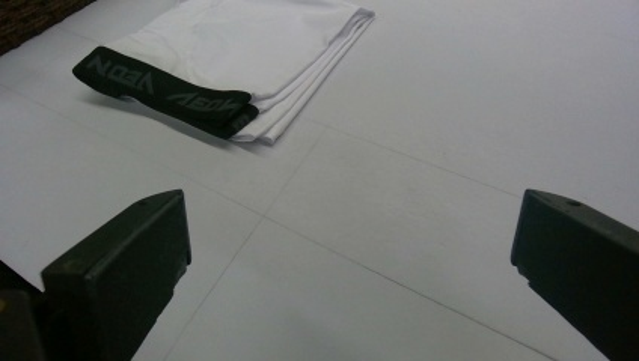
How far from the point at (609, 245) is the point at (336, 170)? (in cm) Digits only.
18.3
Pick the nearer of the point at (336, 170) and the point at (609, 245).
point at (609, 245)
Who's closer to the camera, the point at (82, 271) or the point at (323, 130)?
point at (82, 271)
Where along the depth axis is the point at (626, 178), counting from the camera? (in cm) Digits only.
22.6
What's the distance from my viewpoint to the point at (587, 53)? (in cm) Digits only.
29.9
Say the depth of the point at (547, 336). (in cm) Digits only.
17.5
